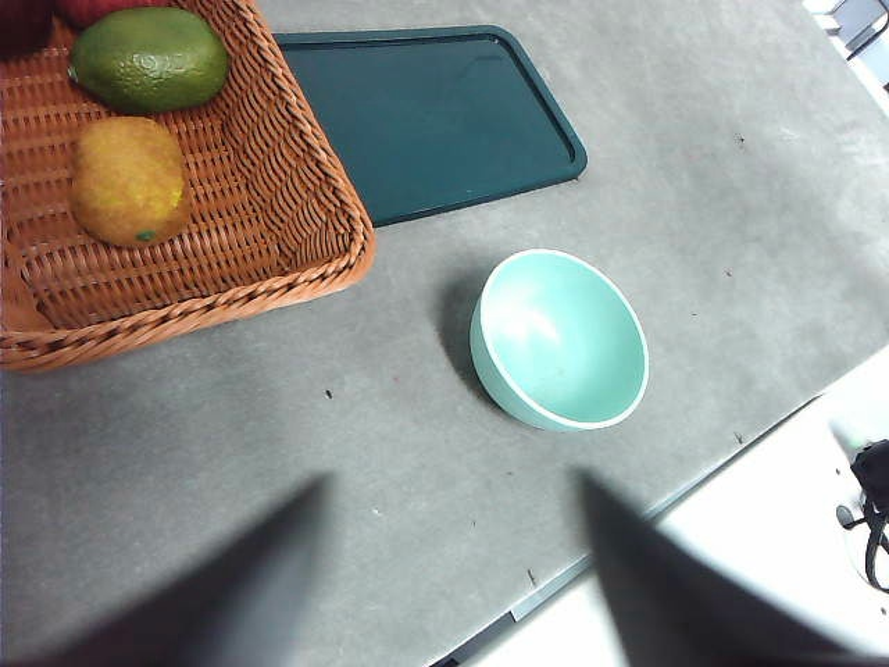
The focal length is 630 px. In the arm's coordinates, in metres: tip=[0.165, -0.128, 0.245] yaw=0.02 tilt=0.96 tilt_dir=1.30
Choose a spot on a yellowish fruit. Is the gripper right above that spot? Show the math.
Yellowish fruit: pixel (129, 182)
Going straight down, the gripper lands at: (281, 625)
Offset right in the image ~ -0.108 m
Offset up in the image ~ 0.183 m
Image right, in the arm's axes = (cos(yaw), sin(yaw)) = (cos(0.02), sin(0.02)) = (1.000, 0.020)
Image up, in the arm's axes = (-sin(yaw), cos(yaw)) = (-0.020, 1.000)
Move = offset right * image right + offset up * image up = -0.108 * (1.000, 0.020) + 0.183 * (-0.020, 1.000) = (-0.112, 0.181) m
Target = tip + move = (0.165, -0.128) + (-0.112, 0.181) = (0.053, 0.053) m
Distance to move = sqrt((-0.112)**2 + 0.181**2) = 0.213 m
Lined up (within 0.02 m)? 0.213 >= 0.02, so no
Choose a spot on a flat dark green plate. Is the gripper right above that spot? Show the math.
Flat dark green plate: pixel (424, 117)
Going straight down, the gripper lands at: (281, 625)
Offset right in the image ~ 0.056 m
Offset up in the image ~ 0.360 m
Image right, in the arm's axes = (cos(yaw), sin(yaw)) = (cos(0.02), sin(0.02)) = (1.000, 0.020)
Image up, in the arm's axes = (-sin(yaw), cos(yaw)) = (-0.020, 1.000)
Move = offset right * image right + offset up * image up = 0.056 * (1.000, 0.020) + 0.360 * (-0.020, 1.000) = (0.049, 0.361) m
Target = tip + move = (0.165, -0.128) + (0.049, 0.361) = (0.214, 0.233) m
Distance to move = sqrt(0.049**2 + 0.361**2) = 0.364 m
Lined up (within 0.02 m)? 0.364 >= 0.02, so no
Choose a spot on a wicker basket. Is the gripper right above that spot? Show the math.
Wicker basket: pixel (299, 209)
Going straight down, the gripper lands at: (281, 625)
Offset right in the image ~ -0.027 m, after correcting for the viewing angle (in raw pixels, the point is right of the landing spot)
Offset up in the image ~ 0.216 m
Image right, in the arm's axes = (cos(yaw), sin(yaw)) = (cos(0.02), sin(0.02)) = (1.000, 0.020)
Image up, in the arm's axes = (-sin(yaw), cos(yaw)) = (-0.020, 1.000)
Move = offset right * image right + offset up * image up = -0.027 * (1.000, 0.020) + 0.216 * (-0.020, 1.000) = (-0.031, 0.215) m
Target = tip + move = (0.165, -0.128) + (-0.031, 0.215) = (0.134, 0.087) m
Distance to move = sqrt((-0.031)**2 + 0.215**2) = 0.217 m
Lined up (within 0.02 m)? 0.217 >= 0.02, so no
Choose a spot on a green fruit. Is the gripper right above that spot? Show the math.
Green fruit: pixel (150, 59)
Going straight down, the gripper lands at: (281, 625)
Offset right in the image ~ -0.118 m
Offset up in the image ~ 0.266 m
Image right, in the arm's axes = (cos(yaw), sin(yaw)) = (cos(0.02), sin(0.02)) = (1.000, 0.020)
Image up, in the arm's axes = (-sin(yaw), cos(yaw)) = (-0.020, 1.000)
Move = offset right * image right + offset up * image up = -0.118 * (1.000, 0.020) + 0.266 * (-0.020, 1.000) = (-0.123, 0.264) m
Target = tip + move = (0.165, -0.128) + (-0.123, 0.264) = (0.042, 0.136) m
Distance to move = sqrt((-0.123)**2 + 0.264**2) = 0.291 m
Lined up (within 0.02 m)? 0.291 >= 0.02, so no
